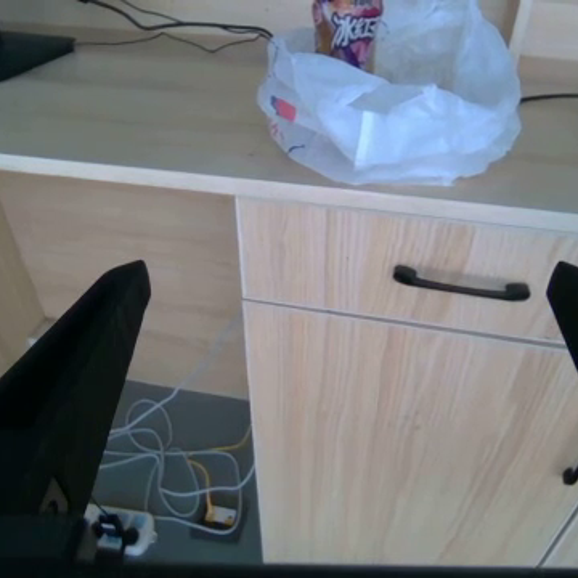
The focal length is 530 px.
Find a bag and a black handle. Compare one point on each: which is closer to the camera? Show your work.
Bag: at (413, 126), depth: about 36.8 cm
Black handle: at (405, 275), depth: about 46.3 cm
Compare the depths: 36.8 < 46.3
Answer: bag
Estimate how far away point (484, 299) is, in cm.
47.4
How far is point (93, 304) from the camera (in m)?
0.107
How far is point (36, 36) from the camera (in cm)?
73.6
